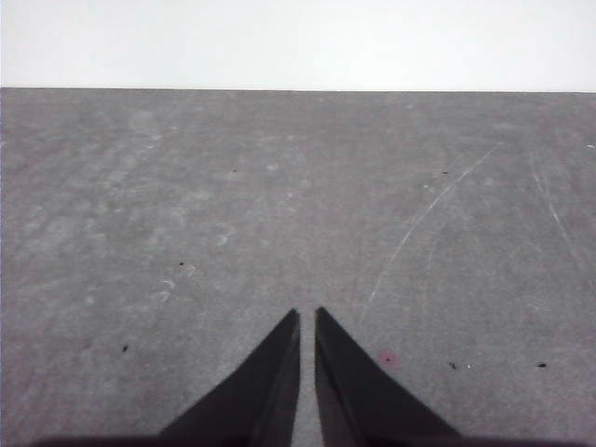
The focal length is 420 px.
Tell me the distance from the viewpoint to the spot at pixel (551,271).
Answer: approx. 32.0 cm
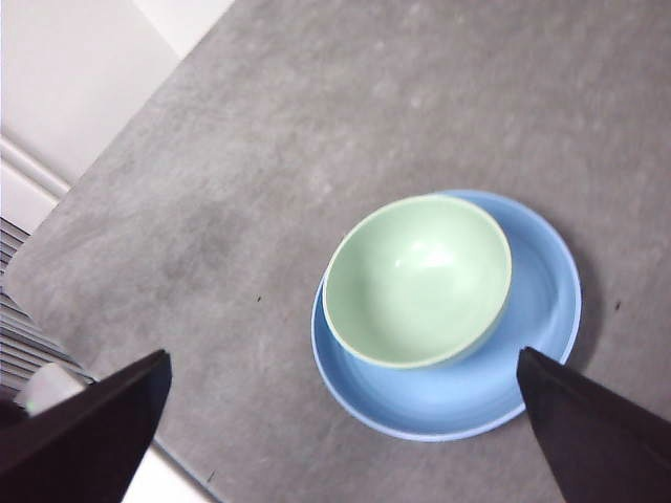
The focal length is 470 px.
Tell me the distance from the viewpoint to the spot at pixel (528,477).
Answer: approx. 28.7 cm
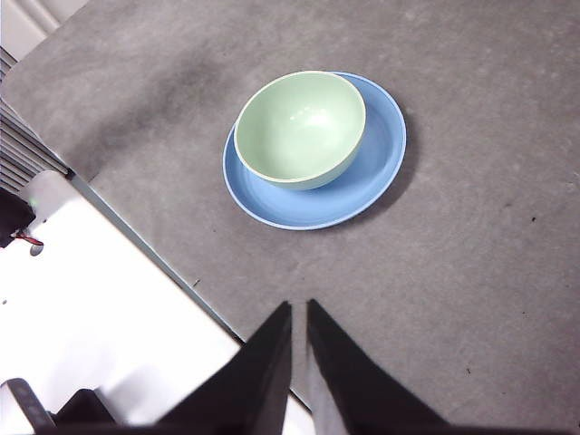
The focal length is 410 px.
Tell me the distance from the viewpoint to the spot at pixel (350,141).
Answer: approx. 42.1 cm
